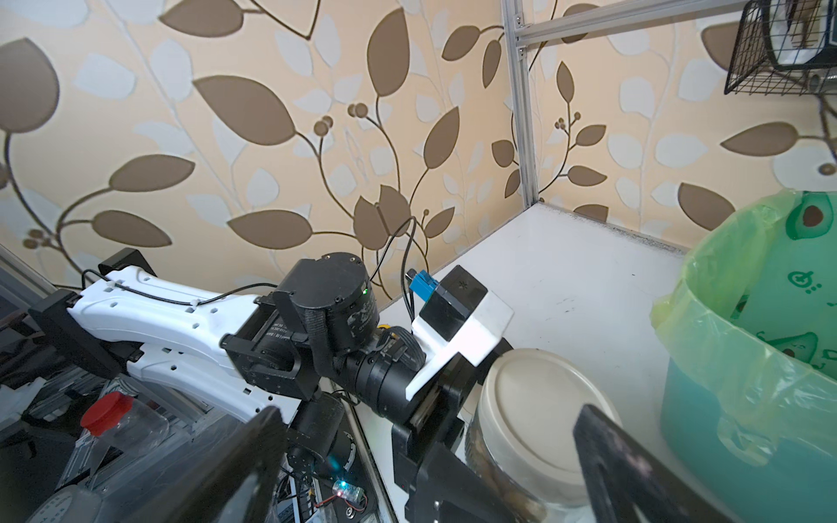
[request] In the eye-in-hand camera, how far vertically is the jar at x=511, y=457 from the gripper's approach line, in centimetres? Roughly is fine. Say it as you would aloud.
[reply] Down by seven centimetres
[request] What's the approach distance from the fingertips to the jar at x=511, y=457, in centimetres? Roughly is fine. Say it as you would aloud.
[reply] Three centimetres
[request] Camera view: the jar at x=511, y=457 left or right of the gripper?
[reply] Right
